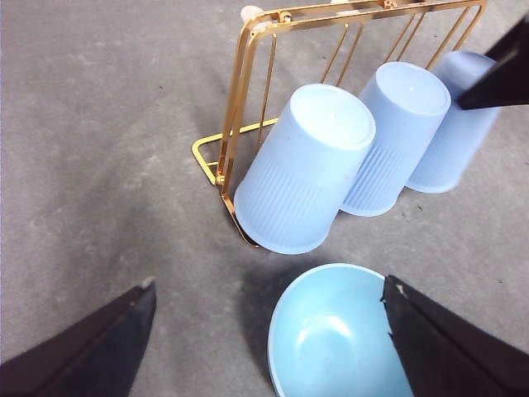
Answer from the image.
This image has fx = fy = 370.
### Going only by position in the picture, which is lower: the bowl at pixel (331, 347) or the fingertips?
the bowl at pixel (331, 347)

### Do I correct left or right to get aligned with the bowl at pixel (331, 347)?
right

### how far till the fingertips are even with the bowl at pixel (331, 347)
approx. 13.2 centimetres

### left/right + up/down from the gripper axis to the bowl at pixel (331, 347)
4.7 centimetres to the right and 14.3 centimetres down

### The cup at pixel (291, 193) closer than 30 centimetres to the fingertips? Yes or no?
yes

